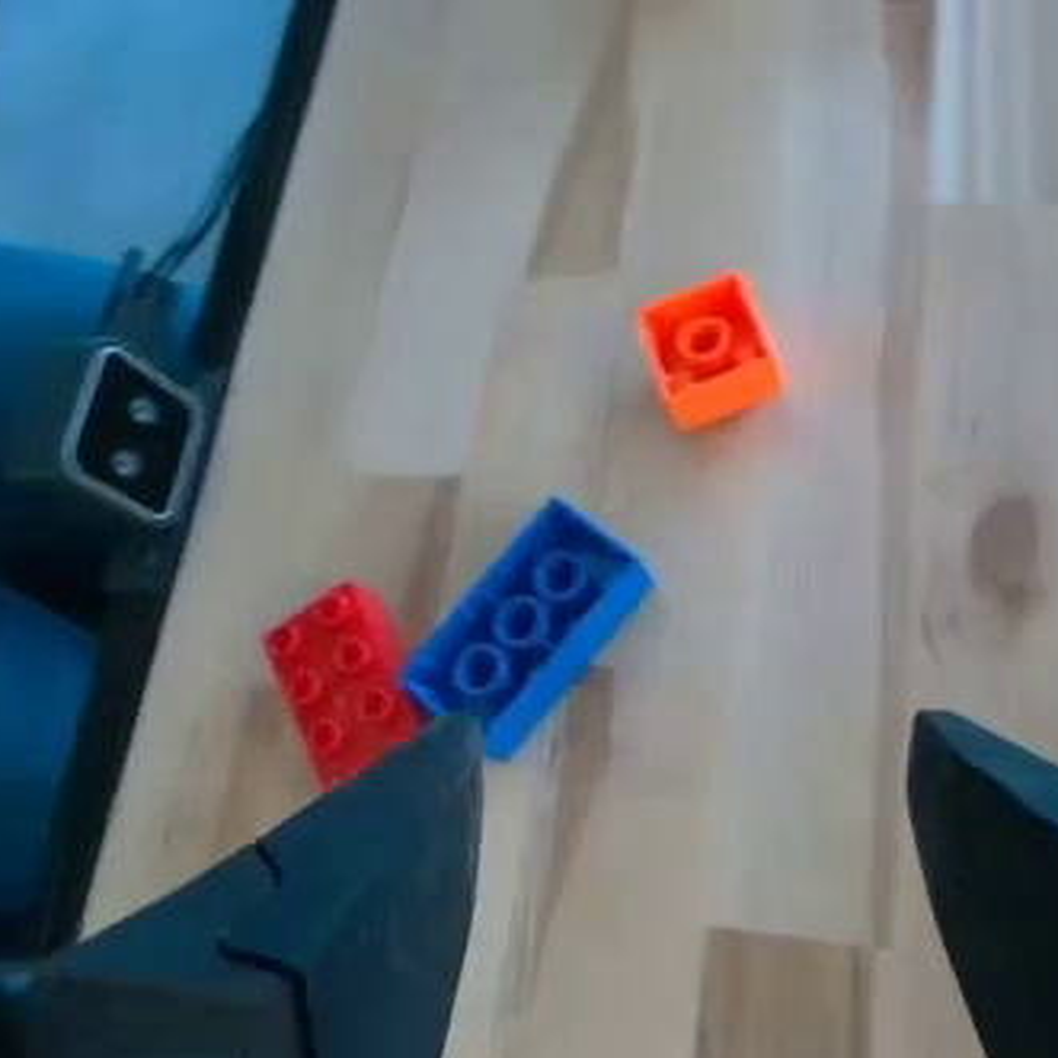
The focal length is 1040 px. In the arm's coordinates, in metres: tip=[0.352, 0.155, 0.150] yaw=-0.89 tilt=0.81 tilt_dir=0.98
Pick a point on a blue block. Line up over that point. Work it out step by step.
Blue block: at (541, 612)
Going straight down, the gripper lands at: (846, 902)
Offset right in the image ~ -0.069 m
Offset up in the image ~ 0.072 m
Image right, in the arm's axes = (cos(yaw), sin(yaw)) = (cos(-0.89), sin(-0.89)) = (0.629, -0.777)
Image up, in the arm's axes = (-sin(yaw), cos(yaw)) = (0.777, 0.629)
Move = offset right * image right + offset up * image up = -0.069 * (0.629, -0.777) + 0.072 * (0.777, 0.629) = (0.013, 0.099) m
Target = tip + move = (0.352, 0.155) + (0.013, 0.099) = (0.365, 0.254) m
Distance to move = sqrt(0.013**2 + 0.099**2) = 0.100 m
Lined up already (within 0.02 m)? 0.100 >= 0.02, so no
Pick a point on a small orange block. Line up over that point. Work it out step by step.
Small orange block: at (704, 340)
Going straight down, the gripper lands at: (846, 902)
Offset right in the image ~ -0.024 m
Offset up in the image ~ 0.147 m
Image right, in the arm's axes = (cos(yaw), sin(yaw)) = (cos(-0.89), sin(-0.89)) = (0.629, -0.777)
Image up, in the arm's axes = (-sin(yaw), cos(yaw)) = (0.777, 0.629)
Move = offset right * image right + offset up * image up = -0.024 * (0.629, -0.777) + 0.147 * (0.777, 0.629) = (0.099, 0.111) m
Target = tip + move = (0.352, 0.155) + (0.099, 0.111) = (0.451, 0.266) m
Distance to move = sqrt(0.099**2 + 0.111**2) = 0.149 m
Lined up already (within 0.02 m)? 0.149 >= 0.02, so no
